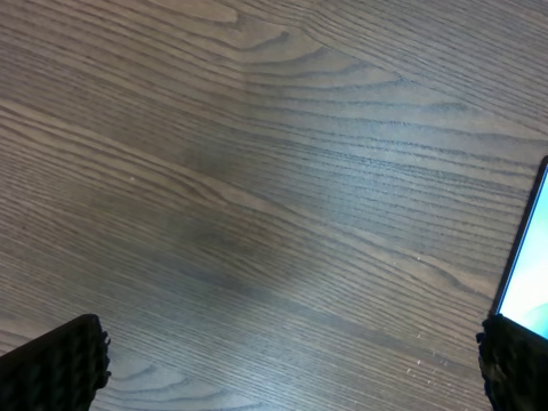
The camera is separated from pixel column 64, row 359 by 3.2 in.
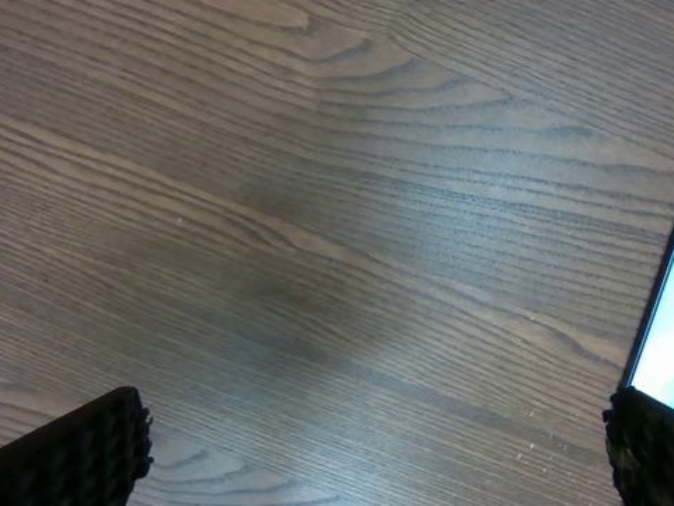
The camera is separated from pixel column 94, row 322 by 12.0 in.
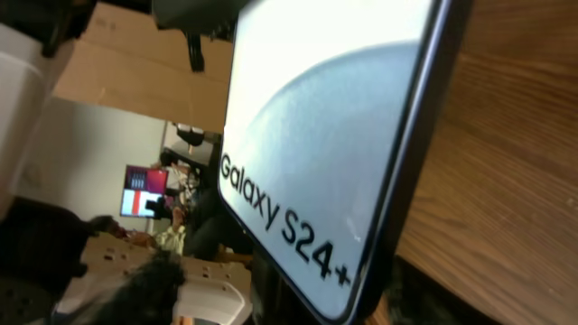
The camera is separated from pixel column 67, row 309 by 10.4 in.
